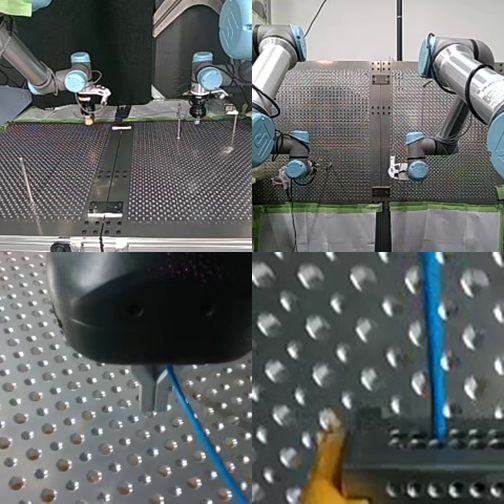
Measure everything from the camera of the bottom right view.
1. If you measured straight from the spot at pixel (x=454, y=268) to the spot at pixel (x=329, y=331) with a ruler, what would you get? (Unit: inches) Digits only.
2.2
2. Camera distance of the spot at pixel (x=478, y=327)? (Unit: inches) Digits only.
8.9
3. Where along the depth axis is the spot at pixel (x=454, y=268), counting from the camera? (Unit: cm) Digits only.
21.9
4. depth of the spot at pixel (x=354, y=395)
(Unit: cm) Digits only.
25.7
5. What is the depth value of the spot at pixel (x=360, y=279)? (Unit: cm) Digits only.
23.2
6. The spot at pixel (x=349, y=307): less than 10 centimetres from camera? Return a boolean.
false
